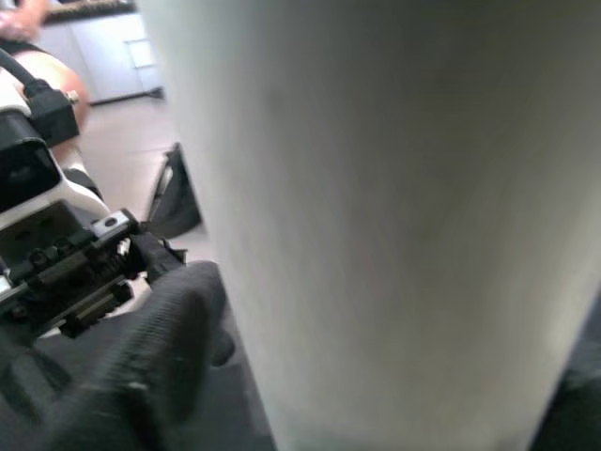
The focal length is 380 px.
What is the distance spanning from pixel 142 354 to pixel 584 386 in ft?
0.21

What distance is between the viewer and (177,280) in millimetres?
76

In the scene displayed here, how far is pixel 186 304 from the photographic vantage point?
2.74 inches

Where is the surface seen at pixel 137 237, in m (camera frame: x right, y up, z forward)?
(-0.073, -0.006, 0.176)

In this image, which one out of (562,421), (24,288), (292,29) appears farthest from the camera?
(24,288)

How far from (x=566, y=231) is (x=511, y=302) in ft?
0.04

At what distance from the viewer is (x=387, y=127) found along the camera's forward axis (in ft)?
0.11

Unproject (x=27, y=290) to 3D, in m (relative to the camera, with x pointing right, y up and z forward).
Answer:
(-0.113, -0.028, 0.163)

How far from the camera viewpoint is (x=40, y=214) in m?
0.17

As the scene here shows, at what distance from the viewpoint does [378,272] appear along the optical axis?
43mm

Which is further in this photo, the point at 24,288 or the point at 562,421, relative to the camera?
the point at 24,288

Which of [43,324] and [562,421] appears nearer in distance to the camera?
[562,421]

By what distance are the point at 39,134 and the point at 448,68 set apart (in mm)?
184

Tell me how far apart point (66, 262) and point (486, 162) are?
0.17 meters

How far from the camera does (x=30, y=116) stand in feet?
0.54

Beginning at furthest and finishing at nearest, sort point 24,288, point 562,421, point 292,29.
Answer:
point 24,288 → point 562,421 → point 292,29

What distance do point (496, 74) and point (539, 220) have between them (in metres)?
0.02

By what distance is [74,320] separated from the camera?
0.19 meters

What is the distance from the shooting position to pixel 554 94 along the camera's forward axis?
0.03 meters

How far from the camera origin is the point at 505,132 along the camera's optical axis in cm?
3.4

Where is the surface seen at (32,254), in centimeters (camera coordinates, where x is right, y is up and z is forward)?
(-11.2, -1.2, 16.3)

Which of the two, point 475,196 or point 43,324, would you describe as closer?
point 475,196

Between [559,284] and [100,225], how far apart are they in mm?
169
